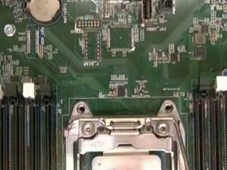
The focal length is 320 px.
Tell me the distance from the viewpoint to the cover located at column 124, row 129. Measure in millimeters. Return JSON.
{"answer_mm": 200}
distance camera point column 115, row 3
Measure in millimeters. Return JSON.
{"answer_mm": 209}
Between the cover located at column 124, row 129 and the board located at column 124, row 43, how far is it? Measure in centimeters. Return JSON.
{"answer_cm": 5.5}
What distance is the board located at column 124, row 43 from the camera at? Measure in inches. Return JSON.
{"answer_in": 8.2}
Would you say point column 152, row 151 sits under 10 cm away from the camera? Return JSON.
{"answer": false}
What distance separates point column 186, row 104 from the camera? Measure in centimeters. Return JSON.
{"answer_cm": 20.6}
